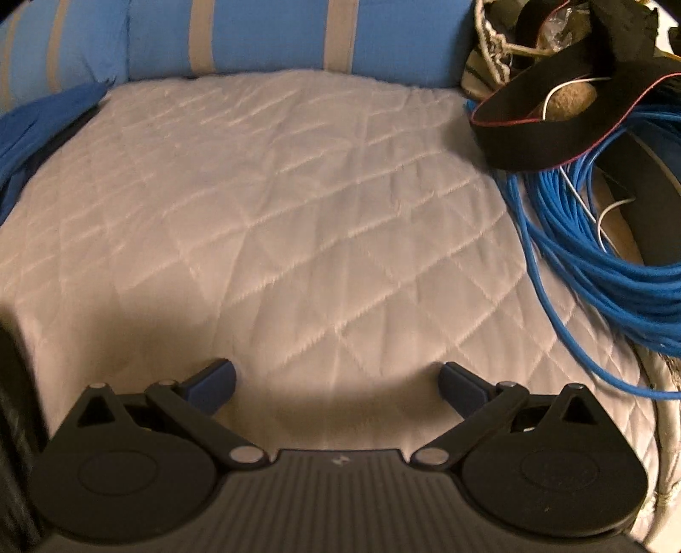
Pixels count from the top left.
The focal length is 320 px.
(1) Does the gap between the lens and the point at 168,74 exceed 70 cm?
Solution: No
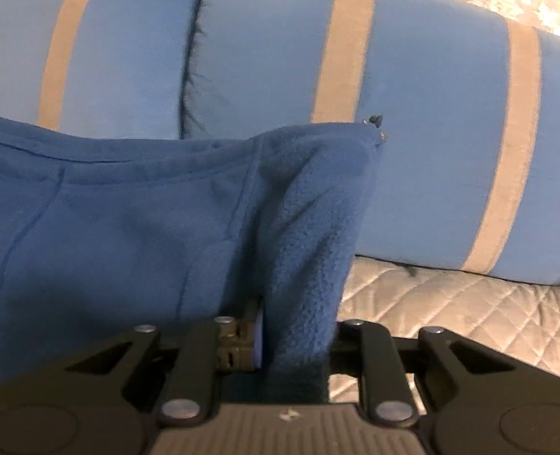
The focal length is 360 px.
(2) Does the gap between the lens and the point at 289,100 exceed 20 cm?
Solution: Yes
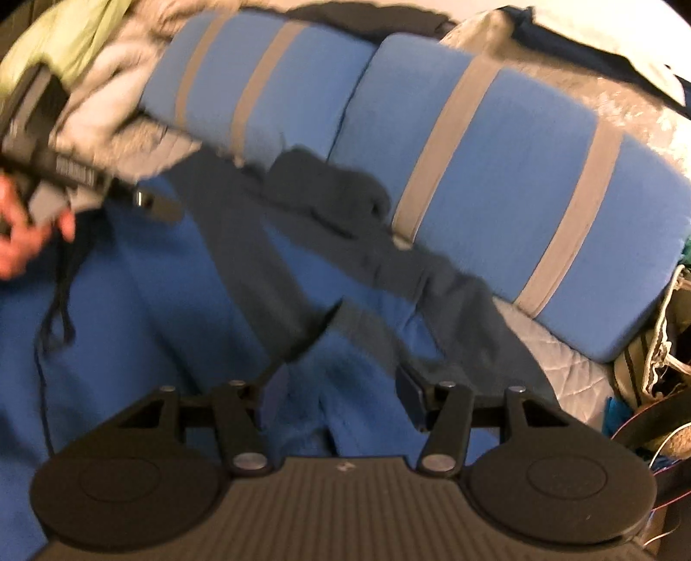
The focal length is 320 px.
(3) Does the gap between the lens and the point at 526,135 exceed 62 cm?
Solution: No
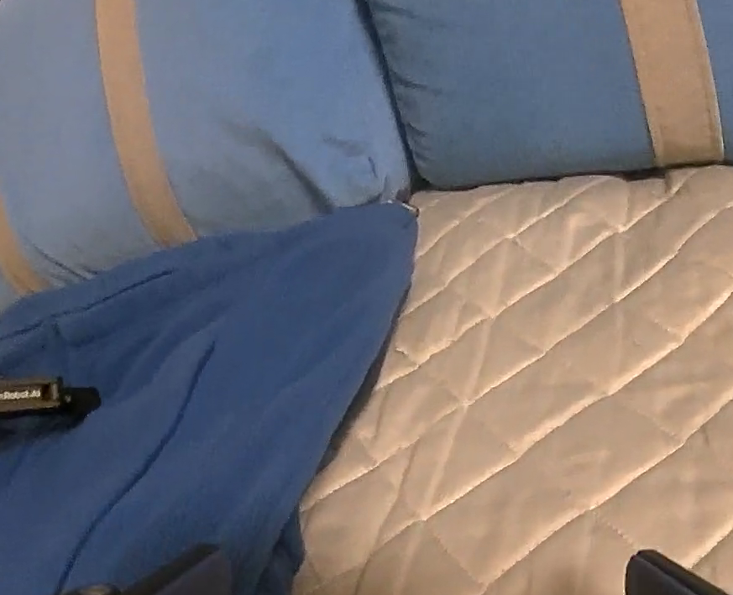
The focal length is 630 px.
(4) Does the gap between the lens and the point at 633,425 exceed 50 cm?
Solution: No
